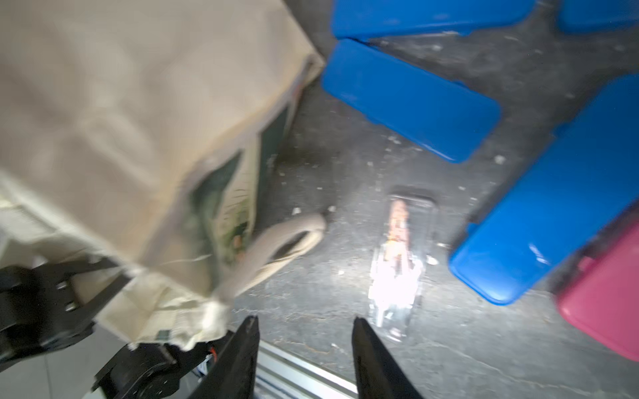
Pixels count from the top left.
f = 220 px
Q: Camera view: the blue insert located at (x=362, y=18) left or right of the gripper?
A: Right.
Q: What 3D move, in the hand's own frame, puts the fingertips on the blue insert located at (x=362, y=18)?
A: Right: 0.048 meters / up: 0.137 meters / forward: 0.200 meters.
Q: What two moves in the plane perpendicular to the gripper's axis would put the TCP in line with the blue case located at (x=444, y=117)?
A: Right: 0.109 meters / up: 0.062 meters.
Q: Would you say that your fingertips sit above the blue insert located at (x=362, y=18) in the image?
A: No.
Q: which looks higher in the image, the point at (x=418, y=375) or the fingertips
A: The fingertips.
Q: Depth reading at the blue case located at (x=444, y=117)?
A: 0.185 meters.
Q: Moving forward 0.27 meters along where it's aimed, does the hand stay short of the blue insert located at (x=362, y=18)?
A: No.
